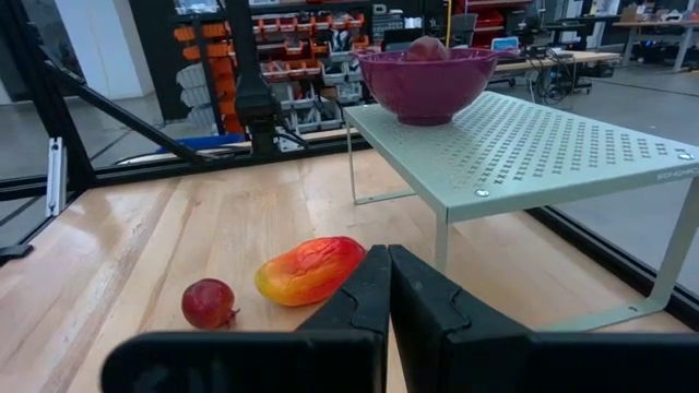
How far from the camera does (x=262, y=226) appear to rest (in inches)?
20.88

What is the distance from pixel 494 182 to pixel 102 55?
5.832 meters

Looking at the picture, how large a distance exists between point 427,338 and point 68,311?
1.551ft

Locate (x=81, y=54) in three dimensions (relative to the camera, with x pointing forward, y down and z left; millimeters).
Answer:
(4551, -1873, 3542)

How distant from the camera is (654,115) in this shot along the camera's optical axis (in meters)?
3.601

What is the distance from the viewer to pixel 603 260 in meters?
0.395

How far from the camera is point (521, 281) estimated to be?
38.4 centimetres

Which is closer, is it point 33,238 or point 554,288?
point 554,288

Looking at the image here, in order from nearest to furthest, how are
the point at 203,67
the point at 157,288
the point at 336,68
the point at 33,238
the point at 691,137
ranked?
the point at 157,288 < the point at 33,238 < the point at 336,68 < the point at 203,67 < the point at 691,137

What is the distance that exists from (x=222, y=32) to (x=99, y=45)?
3319 mm

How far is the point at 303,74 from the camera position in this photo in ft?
7.548

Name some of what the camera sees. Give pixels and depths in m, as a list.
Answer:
- red-orange-yellow oblong fruit (311, 271): 0.357 m
- purple bowl (425, 81): 0.340 m
- dark red ball (210, 302): 0.333 m

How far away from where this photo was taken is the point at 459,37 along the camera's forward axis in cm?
380.4

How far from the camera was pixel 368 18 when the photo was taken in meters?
2.290

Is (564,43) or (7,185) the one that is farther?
(564,43)

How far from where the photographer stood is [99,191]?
0.703m

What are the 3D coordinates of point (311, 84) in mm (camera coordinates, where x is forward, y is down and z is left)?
(2366, -757, 267)

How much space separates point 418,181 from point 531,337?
0.238 m
